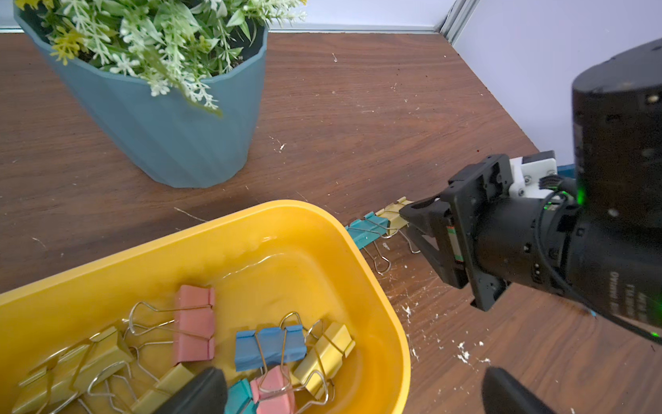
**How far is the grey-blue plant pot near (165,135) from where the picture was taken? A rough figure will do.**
Roughly 189 mm.

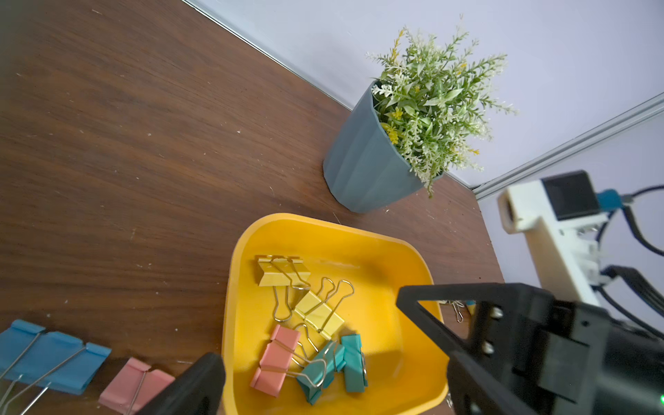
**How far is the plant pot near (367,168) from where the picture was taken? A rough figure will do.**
Roughly 274 mm.

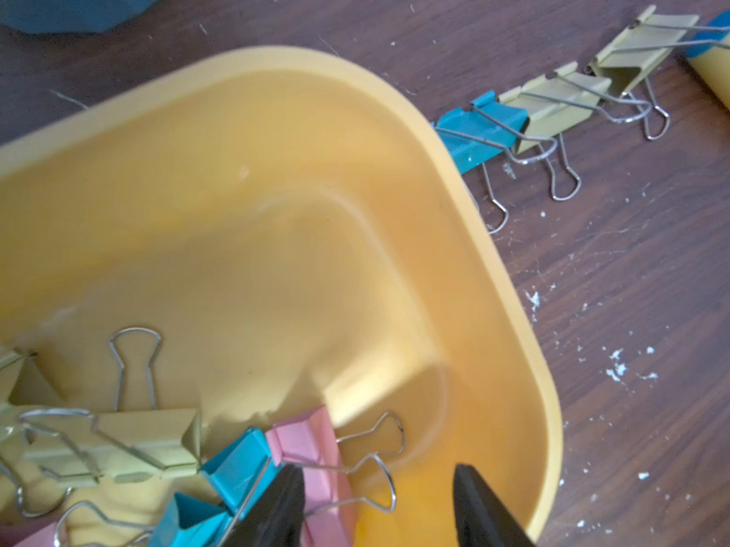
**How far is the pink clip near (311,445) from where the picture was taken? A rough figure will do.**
Roughly 125 mm.

